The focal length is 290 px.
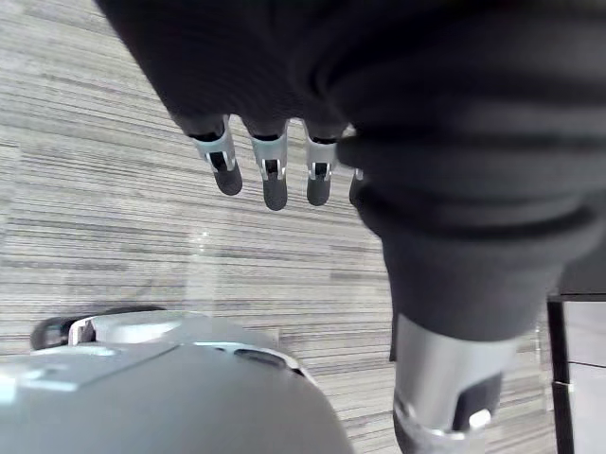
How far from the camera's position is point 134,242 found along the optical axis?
497 mm

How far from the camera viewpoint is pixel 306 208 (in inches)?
25.63

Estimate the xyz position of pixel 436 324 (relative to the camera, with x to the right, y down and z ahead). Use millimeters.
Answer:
(32, 22, 71)

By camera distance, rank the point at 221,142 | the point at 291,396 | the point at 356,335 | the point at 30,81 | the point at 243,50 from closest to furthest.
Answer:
the point at 243,50
the point at 221,142
the point at 291,396
the point at 30,81
the point at 356,335

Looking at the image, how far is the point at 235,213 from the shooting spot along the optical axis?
1.890ft

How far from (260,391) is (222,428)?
0.116 feet

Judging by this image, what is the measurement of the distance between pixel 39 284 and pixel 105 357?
1.323 feet

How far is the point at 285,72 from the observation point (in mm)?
70

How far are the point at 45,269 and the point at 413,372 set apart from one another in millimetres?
569

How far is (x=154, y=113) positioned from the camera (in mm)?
528

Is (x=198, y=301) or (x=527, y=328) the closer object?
(x=527, y=328)

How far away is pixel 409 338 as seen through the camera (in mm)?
81

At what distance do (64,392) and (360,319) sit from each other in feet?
2.03

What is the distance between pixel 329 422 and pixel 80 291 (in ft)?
1.56

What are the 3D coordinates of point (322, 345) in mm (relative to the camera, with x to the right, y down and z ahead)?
(27, 243, 636)

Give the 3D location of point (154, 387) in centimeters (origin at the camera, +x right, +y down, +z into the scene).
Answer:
(-7.6, 7.3, 13.9)

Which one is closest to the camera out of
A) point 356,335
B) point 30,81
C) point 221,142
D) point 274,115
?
point 274,115

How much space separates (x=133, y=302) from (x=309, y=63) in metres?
0.54

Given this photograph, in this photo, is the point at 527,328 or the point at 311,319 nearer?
the point at 527,328

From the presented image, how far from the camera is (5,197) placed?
42.9cm

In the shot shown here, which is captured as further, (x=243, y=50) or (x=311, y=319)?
(x=311, y=319)

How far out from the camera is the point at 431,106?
0.05 m

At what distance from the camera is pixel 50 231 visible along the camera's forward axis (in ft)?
1.48
